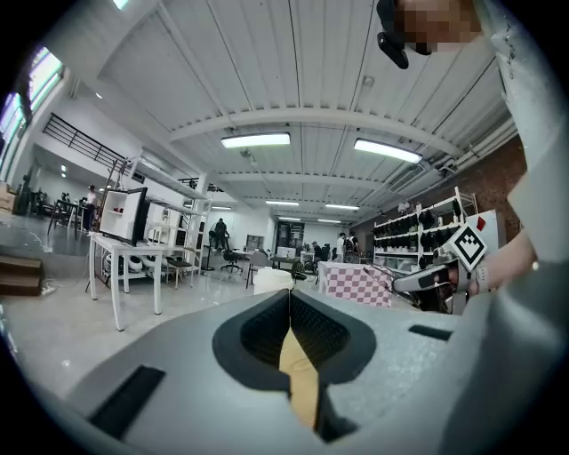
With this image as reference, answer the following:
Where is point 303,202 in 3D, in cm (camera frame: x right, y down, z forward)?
(60.8, -83.1, 479.4)

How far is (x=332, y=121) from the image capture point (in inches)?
60.85

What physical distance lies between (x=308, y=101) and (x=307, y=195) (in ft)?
11.269

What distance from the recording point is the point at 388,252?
3063mm

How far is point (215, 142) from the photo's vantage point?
2407mm

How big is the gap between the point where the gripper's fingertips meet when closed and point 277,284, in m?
0.157

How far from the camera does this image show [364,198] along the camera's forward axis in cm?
401.0

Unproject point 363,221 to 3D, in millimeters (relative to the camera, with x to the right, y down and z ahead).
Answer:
(2800, -122, 4547)

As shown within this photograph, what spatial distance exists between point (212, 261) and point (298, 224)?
3.294 meters

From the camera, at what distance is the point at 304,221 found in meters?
5.072

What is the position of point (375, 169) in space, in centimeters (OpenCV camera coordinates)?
(207.7, -130.9, 268.2)

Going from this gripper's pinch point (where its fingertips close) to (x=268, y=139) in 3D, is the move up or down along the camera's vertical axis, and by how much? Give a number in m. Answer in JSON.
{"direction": "up", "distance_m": 1.360}

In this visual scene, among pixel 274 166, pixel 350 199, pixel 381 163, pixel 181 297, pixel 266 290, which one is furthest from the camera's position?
pixel 350 199

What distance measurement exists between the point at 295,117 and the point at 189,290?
10.204ft

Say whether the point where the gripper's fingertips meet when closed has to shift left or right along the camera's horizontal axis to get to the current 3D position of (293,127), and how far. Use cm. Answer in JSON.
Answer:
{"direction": "right", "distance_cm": 10.9}

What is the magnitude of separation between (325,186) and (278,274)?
4003 mm

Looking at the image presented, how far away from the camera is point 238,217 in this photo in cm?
503.3

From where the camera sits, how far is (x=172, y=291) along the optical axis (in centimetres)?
158.8

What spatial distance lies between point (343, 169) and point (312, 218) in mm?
2182

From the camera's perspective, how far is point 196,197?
2.954m

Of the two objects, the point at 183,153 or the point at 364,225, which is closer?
the point at 183,153

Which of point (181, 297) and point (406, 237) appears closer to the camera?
point (181, 297)

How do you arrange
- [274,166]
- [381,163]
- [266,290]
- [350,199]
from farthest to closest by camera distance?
[350,199]
[274,166]
[381,163]
[266,290]

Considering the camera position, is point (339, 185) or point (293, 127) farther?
point (339, 185)

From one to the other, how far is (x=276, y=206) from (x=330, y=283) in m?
3.977

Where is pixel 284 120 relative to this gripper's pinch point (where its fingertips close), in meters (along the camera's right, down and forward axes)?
(-0.035, -1.555, 1.529)

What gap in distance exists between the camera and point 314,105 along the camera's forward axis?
4.890ft
